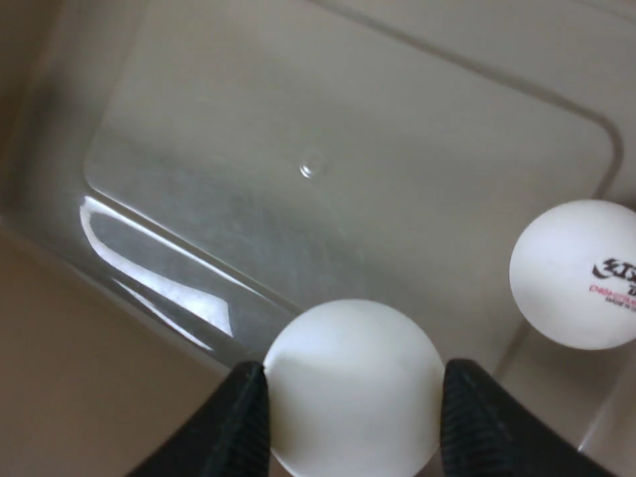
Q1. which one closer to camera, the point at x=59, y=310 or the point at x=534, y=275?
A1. The point at x=534, y=275.

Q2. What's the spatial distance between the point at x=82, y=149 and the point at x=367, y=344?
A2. About 17.0 cm.

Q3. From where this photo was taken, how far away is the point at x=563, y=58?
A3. About 18.2 cm.

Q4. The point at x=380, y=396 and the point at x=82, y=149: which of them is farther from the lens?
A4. The point at x=82, y=149.

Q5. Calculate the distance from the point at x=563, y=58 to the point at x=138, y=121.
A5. About 15.0 cm.

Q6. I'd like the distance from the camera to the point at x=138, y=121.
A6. About 23.0 cm.

